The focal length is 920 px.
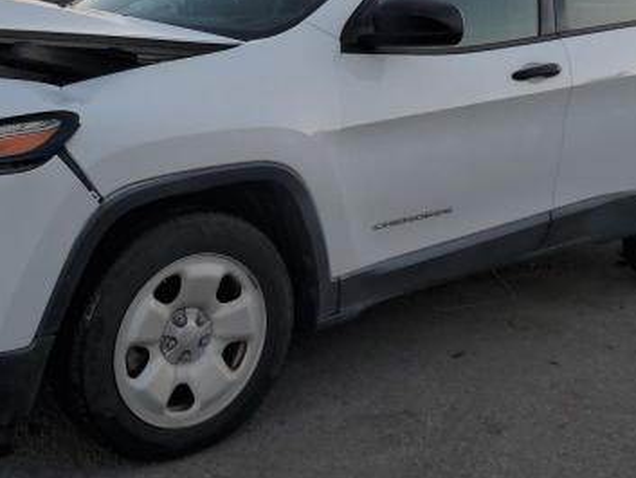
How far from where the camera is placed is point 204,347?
9.24 ft

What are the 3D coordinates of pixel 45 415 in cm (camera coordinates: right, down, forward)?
(-93, 60, 314)

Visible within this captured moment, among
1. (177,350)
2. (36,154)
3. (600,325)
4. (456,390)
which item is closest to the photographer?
(36,154)

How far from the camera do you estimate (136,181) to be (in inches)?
98.2

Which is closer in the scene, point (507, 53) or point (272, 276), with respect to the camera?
point (272, 276)

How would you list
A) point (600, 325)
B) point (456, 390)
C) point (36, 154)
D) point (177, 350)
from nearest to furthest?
1. point (36, 154)
2. point (177, 350)
3. point (456, 390)
4. point (600, 325)

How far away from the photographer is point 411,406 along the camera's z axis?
3.36 metres

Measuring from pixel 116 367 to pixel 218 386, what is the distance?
39 cm

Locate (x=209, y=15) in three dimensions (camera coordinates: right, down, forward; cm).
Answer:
(-39, -81, 325)

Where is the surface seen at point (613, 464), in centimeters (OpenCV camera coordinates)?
(92, 70, 303)

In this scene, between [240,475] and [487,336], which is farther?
[487,336]

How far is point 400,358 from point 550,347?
65 centimetres

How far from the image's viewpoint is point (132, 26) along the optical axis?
111 inches

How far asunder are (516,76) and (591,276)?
5.60 ft

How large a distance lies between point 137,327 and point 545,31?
207cm

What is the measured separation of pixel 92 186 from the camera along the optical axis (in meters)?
2.41

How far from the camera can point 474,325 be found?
4.12 m

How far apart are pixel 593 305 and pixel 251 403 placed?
208 cm

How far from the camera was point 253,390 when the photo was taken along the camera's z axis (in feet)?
9.79

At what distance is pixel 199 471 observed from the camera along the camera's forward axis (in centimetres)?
285

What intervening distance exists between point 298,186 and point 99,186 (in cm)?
68

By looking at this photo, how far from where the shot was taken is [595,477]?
296 cm
